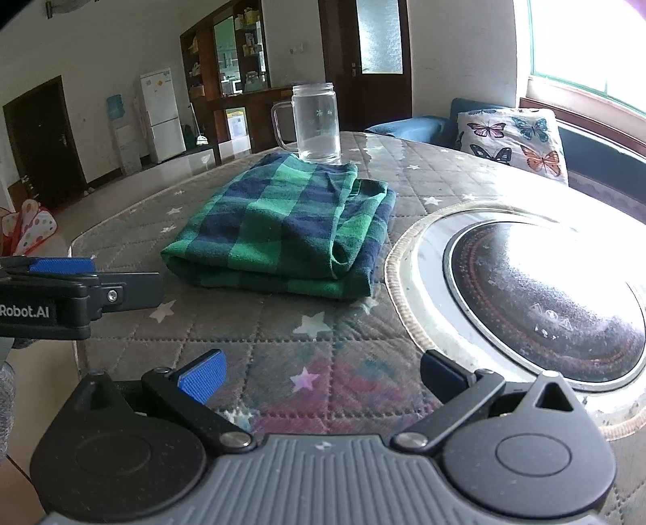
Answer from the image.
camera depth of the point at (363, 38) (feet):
7
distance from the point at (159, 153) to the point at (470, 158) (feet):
15
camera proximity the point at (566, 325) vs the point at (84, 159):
point at (566, 325)
